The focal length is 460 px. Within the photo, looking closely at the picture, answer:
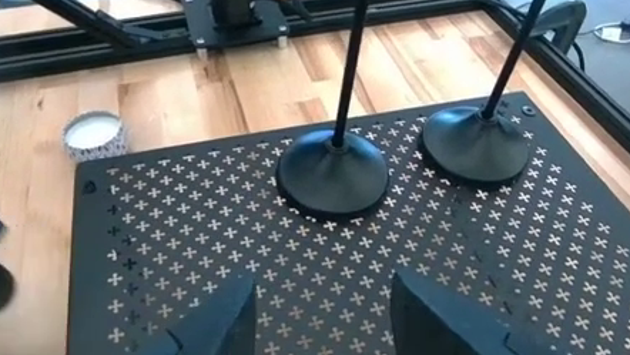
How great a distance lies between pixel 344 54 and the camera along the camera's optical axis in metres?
0.622

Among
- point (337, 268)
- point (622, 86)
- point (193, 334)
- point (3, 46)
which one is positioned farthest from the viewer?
point (622, 86)

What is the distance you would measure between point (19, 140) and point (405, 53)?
0.481 metres

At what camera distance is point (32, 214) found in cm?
42.2

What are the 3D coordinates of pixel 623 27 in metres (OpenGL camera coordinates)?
(1.493, 0.720, -2.387)

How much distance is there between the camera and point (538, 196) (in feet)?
0.943

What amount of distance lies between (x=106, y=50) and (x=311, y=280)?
48.0 cm

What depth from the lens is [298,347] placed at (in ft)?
0.705

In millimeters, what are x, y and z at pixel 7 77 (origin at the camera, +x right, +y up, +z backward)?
(-380, 124, -554)

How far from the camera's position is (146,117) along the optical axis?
20.53 inches

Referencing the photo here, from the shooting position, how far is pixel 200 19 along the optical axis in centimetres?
61.7

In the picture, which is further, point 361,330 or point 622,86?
point 622,86

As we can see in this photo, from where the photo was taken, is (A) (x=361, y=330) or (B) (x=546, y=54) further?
(B) (x=546, y=54)

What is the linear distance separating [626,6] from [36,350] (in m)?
3.008

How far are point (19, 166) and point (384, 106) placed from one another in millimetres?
405

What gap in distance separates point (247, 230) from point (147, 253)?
0.183 feet

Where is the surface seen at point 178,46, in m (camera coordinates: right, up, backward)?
(-0.176, 0.168, -0.599)

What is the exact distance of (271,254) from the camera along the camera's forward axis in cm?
24.9

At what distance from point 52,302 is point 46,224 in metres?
0.087

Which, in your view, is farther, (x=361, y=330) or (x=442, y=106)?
(x=442, y=106)

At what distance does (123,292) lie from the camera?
227 mm

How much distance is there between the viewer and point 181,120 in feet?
1.713

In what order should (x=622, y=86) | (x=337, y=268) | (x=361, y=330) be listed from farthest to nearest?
(x=622, y=86) > (x=337, y=268) > (x=361, y=330)
